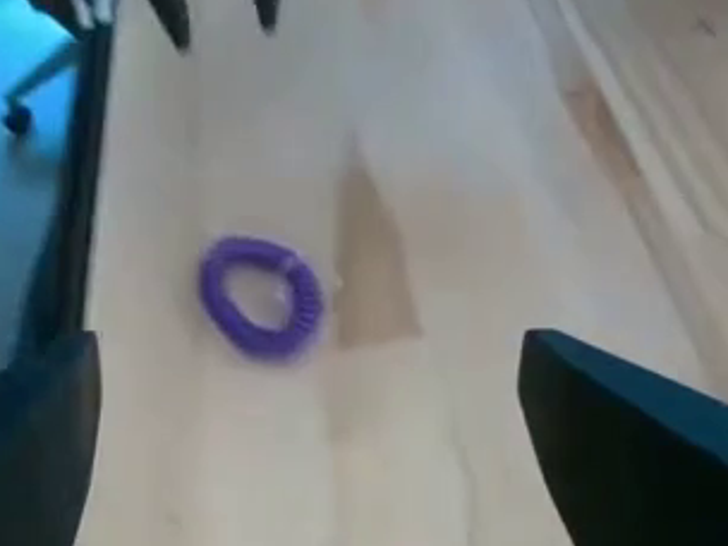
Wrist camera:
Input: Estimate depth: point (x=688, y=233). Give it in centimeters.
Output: 29.3 cm
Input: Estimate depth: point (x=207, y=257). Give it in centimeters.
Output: 30.9 cm
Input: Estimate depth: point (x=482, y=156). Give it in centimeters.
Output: 32.9 cm
